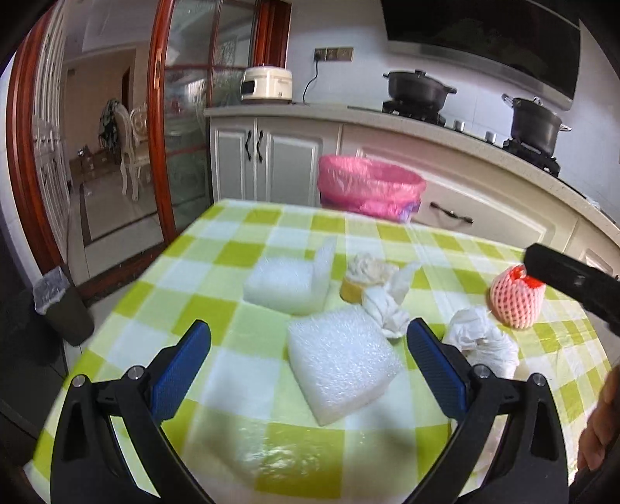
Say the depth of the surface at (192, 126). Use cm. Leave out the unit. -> 110.1
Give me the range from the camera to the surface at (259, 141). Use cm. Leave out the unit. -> 85.9
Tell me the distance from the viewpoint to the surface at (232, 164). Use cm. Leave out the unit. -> 102.0
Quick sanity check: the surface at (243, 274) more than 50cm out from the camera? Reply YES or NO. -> NO
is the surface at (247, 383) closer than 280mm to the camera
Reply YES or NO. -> YES
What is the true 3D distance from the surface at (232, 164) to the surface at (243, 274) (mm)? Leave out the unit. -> 912
